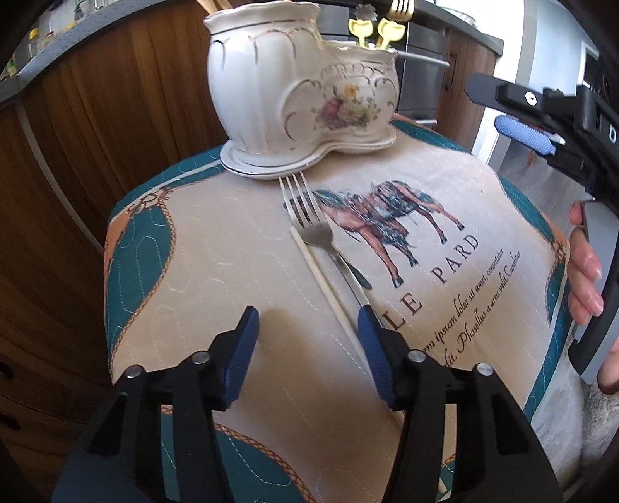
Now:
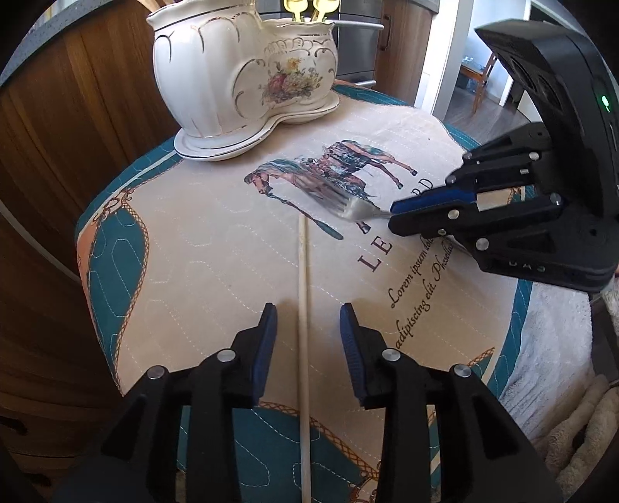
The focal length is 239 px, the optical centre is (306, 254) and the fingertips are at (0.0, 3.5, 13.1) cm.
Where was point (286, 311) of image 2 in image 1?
[292, 350]
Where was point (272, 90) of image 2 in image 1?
[326, 115]
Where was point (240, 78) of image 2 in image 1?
[292, 97]
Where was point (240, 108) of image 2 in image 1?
[289, 129]
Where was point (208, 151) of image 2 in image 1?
[251, 168]
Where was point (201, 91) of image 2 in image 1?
[251, 105]
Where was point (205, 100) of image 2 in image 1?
[254, 114]
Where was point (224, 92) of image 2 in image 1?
[274, 110]
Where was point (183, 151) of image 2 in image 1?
[227, 163]
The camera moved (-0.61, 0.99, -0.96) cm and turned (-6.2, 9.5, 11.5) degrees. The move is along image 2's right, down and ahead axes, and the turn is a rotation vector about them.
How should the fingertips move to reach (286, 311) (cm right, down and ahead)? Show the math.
In image 1: (292, 350)
Lens distortion: too large to triangulate
Estimated depth ≈ 12.9 cm
Right of the camera = (x - centre x) · depth / focal length = (286 - 306) · 12.9 / 239 = -1.1 cm
Down from the camera = (y - centre y) · depth / focal length = (311 - 254) · 12.9 / 239 = 3.1 cm
From the fingertips = (right, down, depth) - fingertips = (-1.1, 3.1, 12.9) - (0.0, 3.5, 13.1) = (-1.1, -0.4, -0.2) cm
Is that point where the fingertips would close? yes
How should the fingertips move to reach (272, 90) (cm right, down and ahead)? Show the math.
In image 1: (326, 115)
Lens distortion: too large to triangulate
Estimated depth ≈ 16.3 cm
Right of the camera ≈ -2.9 cm
Down from the camera ≈ -13.6 cm
From the fingertips = (right, down, depth) - fingertips = (-2.9, -13.6, 16.3) - (0.0, 3.5, 13.1) = (-2.9, -17.1, 3.2) cm
Is that point where the fingertips would close? no
